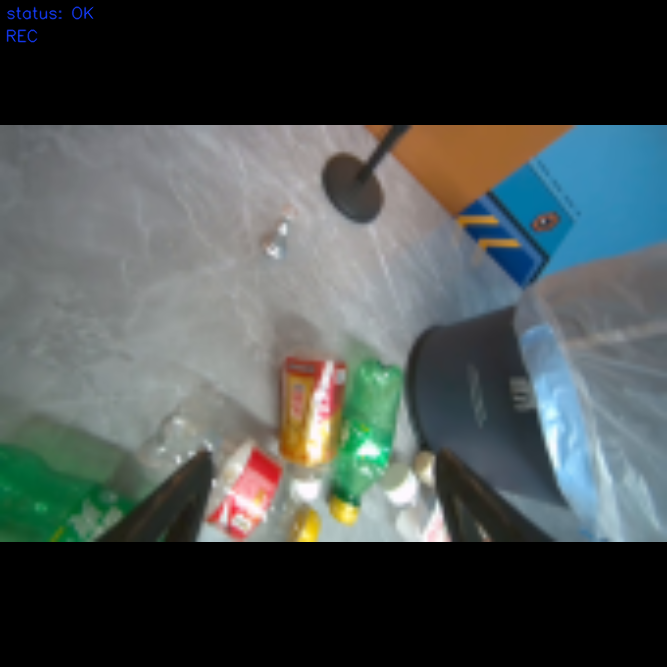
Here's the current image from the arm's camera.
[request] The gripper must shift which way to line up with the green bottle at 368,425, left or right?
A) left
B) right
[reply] B)
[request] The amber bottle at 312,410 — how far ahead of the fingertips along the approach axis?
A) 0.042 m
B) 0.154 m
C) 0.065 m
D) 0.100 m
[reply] D)
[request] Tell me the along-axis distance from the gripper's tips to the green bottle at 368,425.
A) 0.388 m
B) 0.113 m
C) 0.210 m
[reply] B)
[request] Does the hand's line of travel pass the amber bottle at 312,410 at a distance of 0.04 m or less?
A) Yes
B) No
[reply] B)
